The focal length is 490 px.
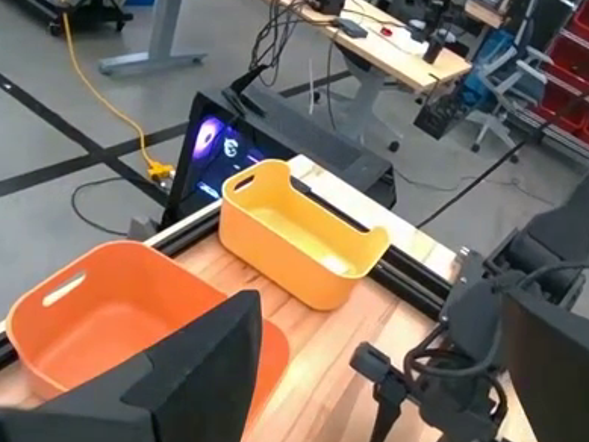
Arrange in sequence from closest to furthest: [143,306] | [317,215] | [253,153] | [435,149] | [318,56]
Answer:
1. [143,306]
2. [317,215]
3. [253,153]
4. [435,149]
5. [318,56]

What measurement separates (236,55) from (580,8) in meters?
2.533

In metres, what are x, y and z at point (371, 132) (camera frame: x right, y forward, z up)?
(0.506, 3.157, 0.573)

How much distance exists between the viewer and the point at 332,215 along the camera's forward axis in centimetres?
67.7

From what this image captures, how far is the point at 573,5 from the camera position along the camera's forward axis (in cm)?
347.1

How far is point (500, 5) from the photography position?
3.665 meters

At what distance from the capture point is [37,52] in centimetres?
253.1

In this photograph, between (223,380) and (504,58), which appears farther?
(504,58)

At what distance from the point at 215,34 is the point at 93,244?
2.276 m

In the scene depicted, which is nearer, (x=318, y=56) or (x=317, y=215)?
(x=317, y=215)

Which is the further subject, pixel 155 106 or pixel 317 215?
pixel 155 106

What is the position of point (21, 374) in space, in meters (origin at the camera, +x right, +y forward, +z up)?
(-0.227, 0.428, -0.129)

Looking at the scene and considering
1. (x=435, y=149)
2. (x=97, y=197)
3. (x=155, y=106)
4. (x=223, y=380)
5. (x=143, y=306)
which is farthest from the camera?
(x=435, y=149)

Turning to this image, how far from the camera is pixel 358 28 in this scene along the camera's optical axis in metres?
1.907

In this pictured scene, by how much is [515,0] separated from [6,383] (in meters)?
4.153

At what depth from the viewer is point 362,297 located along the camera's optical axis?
0.641 m

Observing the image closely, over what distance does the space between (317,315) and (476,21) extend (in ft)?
12.330

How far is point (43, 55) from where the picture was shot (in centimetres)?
252.3

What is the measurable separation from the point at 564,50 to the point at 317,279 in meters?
3.849

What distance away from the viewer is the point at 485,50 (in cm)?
356.9

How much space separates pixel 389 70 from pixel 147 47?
1.794 meters

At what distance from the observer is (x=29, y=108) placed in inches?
85.02

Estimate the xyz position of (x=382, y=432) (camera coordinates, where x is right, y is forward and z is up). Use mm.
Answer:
(83, 448, -198)
